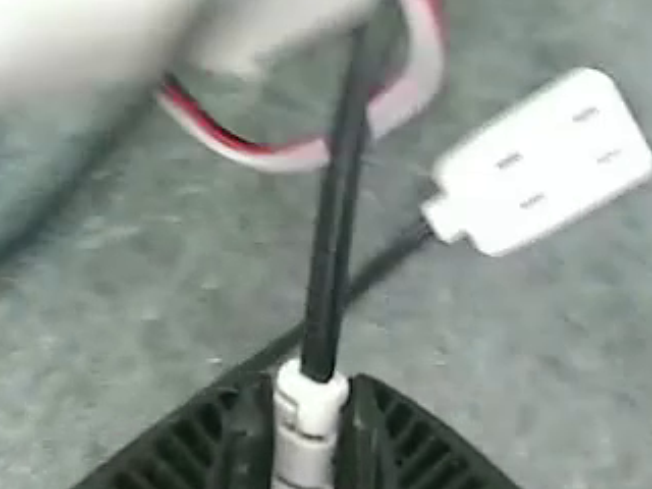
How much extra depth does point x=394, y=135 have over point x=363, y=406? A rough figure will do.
Seen from the camera, point x=394, y=135 lies further off than point x=363, y=406 by about 13 centimeters.
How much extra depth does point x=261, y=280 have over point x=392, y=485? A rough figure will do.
Seen from the camera, point x=261, y=280 lies further off than point x=392, y=485 by about 15 centimeters.
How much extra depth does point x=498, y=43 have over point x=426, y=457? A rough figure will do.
Seen from the camera, point x=498, y=43 lies further off than point x=426, y=457 by about 14 centimeters.
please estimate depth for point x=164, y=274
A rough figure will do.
Seen from the camera, point x=164, y=274 lies at a depth of 25 centimeters.
